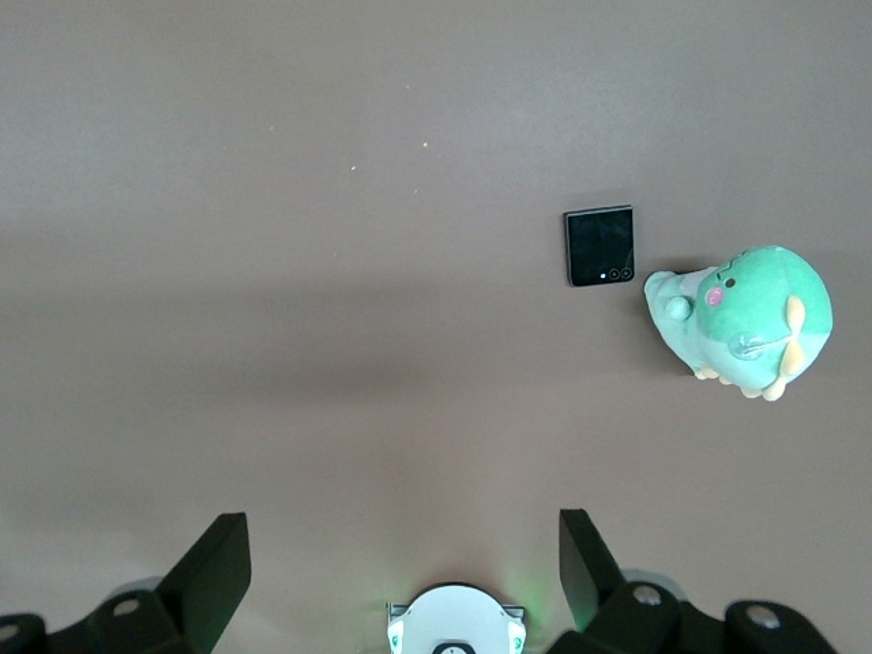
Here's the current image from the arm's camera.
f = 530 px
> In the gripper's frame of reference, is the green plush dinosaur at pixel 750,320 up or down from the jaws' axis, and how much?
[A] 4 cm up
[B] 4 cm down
A
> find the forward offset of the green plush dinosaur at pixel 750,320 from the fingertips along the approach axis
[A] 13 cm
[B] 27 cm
B
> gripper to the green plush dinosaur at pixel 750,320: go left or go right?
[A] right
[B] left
A
